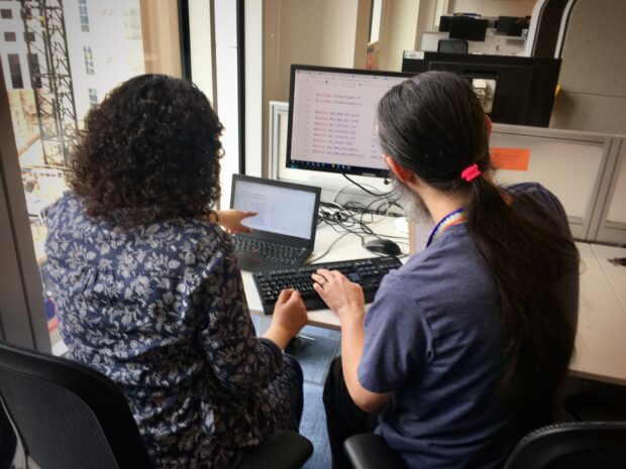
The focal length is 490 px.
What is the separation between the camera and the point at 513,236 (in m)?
0.82

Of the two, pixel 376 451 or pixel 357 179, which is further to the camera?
pixel 357 179

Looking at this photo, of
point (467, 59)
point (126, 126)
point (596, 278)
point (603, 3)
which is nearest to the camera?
point (126, 126)

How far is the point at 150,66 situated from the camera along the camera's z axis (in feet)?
5.73

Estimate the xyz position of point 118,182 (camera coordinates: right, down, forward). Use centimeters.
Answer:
(-34, -9, 85)

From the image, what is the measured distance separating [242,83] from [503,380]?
6.23ft

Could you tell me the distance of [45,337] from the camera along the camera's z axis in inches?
48.7

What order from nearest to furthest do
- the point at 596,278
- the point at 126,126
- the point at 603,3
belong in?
the point at 126,126, the point at 596,278, the point at 603,3

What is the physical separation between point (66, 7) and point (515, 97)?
154 cm

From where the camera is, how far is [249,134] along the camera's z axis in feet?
7.86

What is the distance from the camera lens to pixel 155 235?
0.83 m

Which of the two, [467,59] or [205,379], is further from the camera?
[467,59]

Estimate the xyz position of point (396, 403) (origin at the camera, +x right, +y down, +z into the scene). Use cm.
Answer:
(17, 34, 97)

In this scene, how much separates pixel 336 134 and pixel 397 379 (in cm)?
98

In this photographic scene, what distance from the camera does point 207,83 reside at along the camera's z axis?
210 cm

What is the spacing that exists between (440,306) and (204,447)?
1.71ft

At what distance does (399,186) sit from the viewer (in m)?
1.00

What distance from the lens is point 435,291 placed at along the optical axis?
78 cm

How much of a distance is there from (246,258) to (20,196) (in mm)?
596

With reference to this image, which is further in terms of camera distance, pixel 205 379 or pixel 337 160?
pixel 337 160

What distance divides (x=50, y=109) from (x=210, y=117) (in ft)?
2.25

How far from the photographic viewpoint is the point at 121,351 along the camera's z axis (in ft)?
2.77

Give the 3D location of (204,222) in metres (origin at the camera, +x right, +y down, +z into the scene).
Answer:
(-0.19, -0.02, 0.86)
